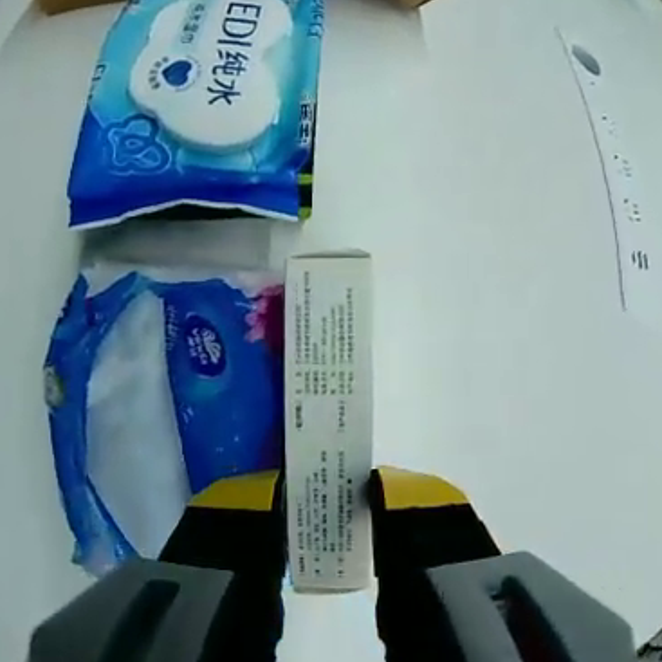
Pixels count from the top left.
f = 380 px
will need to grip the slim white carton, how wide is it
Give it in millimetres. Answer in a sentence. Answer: The span of the slim white carton from edge to edge is 28 millimetres.
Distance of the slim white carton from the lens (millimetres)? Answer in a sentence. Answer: Along the camera's viewing axis, the slim white carton is 118 millimetres out.
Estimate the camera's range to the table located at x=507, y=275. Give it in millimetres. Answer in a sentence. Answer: Relative to the camera, the table sits at a depth of 204 millimetres.
